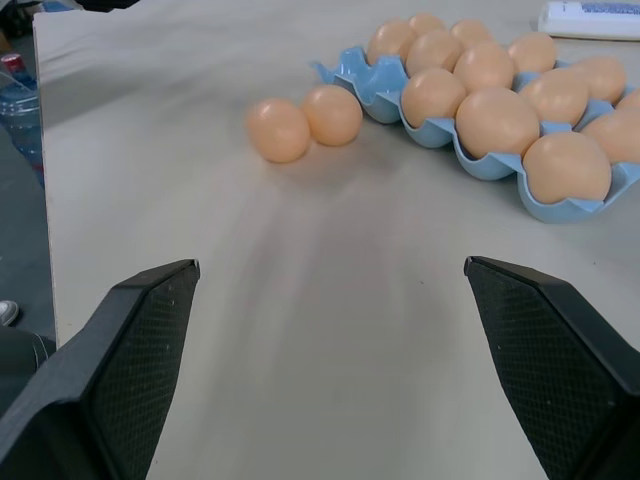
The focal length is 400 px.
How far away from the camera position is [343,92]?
27.9 cm

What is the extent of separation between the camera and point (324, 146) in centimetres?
29.2

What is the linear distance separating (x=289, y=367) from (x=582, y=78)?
0.268 m

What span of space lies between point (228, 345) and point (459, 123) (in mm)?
192

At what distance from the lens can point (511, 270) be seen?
8.6 centimetres

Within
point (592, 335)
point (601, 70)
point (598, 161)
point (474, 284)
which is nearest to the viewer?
point (592, 335)

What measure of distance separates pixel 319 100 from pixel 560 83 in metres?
0.161

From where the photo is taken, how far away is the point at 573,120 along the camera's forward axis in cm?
25.4

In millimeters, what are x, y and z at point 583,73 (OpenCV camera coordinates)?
(196, -120, 282)

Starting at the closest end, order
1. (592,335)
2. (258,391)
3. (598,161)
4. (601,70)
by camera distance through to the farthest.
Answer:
(592,335) < (258,391) < (598,161) < (601,70)

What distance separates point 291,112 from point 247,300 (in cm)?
13.4

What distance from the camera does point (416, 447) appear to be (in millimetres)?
136

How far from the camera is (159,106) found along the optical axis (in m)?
0.354

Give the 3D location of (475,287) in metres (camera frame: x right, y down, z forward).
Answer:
(0.042, 0.013, 0.102)

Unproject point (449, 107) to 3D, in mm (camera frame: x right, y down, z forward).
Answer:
(89, -86, 257)

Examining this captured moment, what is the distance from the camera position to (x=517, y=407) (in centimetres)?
7.9

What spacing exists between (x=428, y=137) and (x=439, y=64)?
0.083m

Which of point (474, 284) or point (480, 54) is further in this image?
point (480, 54)

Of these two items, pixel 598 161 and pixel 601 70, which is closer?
pixel 598 161

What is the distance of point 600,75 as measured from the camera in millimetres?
276

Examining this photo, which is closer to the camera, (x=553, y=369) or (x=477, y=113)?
(x=553, y=369)

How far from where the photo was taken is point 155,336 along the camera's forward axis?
0.074 metres

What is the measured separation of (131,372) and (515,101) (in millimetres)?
257
